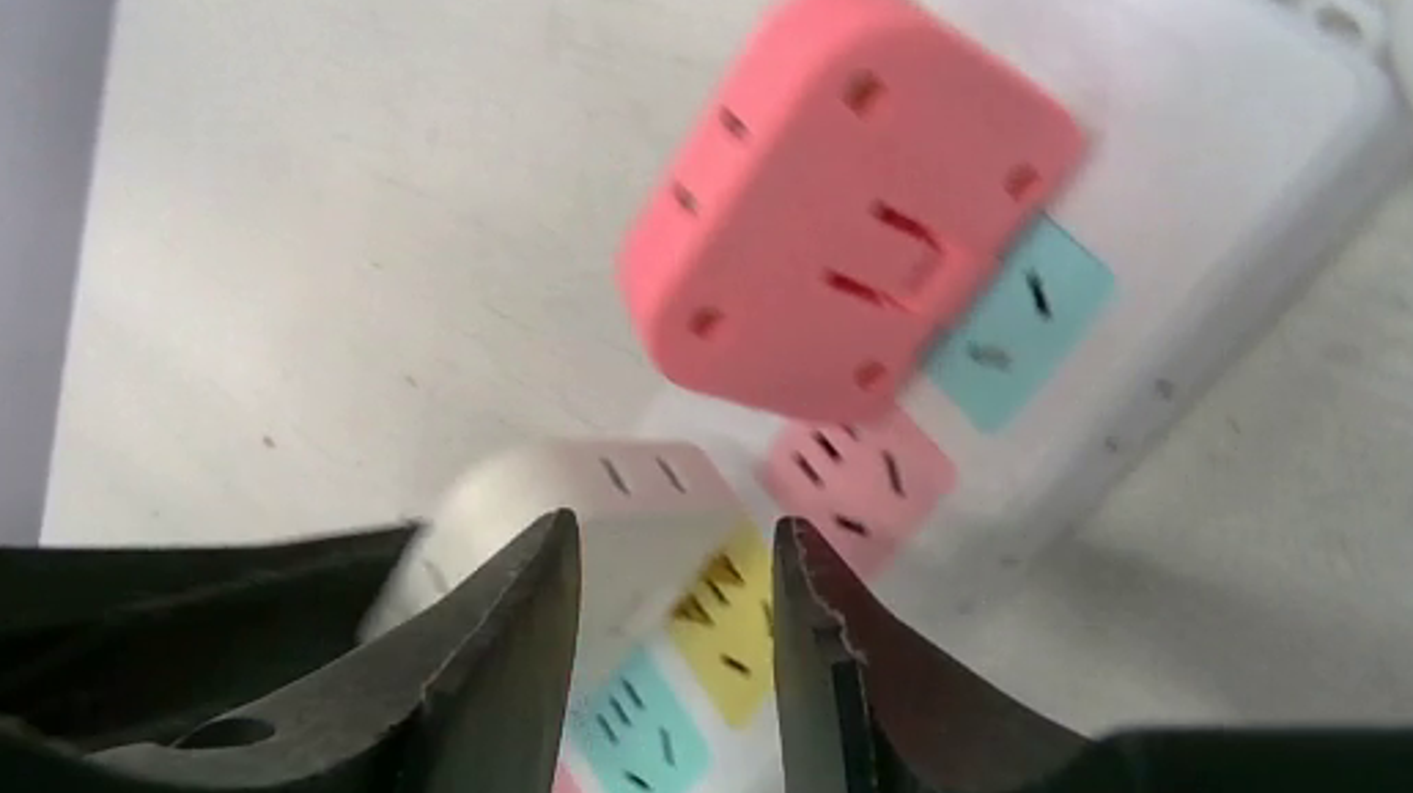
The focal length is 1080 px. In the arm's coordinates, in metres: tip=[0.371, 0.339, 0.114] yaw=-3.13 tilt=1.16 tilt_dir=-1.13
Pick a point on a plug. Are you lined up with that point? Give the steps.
Plug: at (868, 160)
Where the gripper would land, going straight down: (917, 540)
Error right in the picture ~ 0.021 m (as if seen from straight overhead; perspective puts the point's pixel left of the landing spot)
Error up in the picture ~ 0.054 m
Picture right, in the arm's axes = (cos(yaw), sin(yaw)) = (cos(-3.13), sin(-3.13)) = (-1.000, -0.012)
Picture up, in the arm's axes = (-sin(yaw), cos(yaw)) = (0.012, -1.000)
Move = error right * picture right + error up * picture up = 0.021 * (-1.000, -0.012) + 0.054 * (0.012, -1.000) = (-0.020, -0.054) m
Target = tip + move = (0.371, 0.339) + (-0.020, -0.054) = (0.351, 0.285) m
Length of the move = sqrt((-0.020)**2 + (-0.054)**2) = 0.058 m
Lined up (within 0.02 m)? 0.058 >= 0.02, so no
